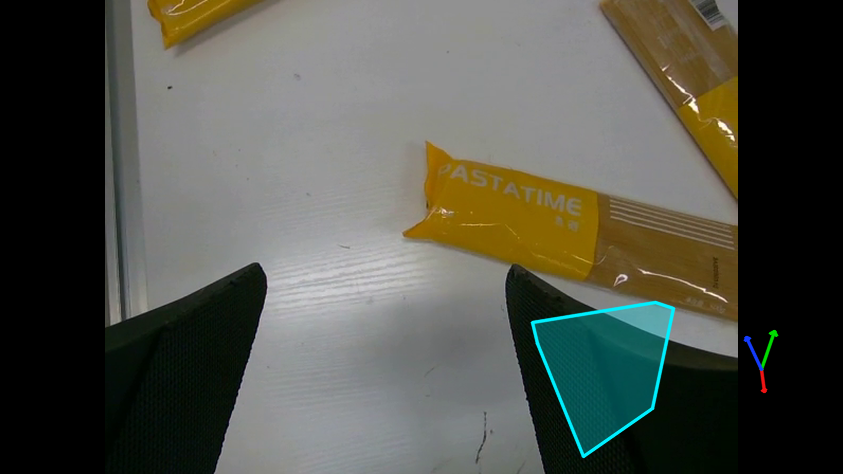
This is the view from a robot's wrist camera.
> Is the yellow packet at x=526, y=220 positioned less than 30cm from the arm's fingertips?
yes
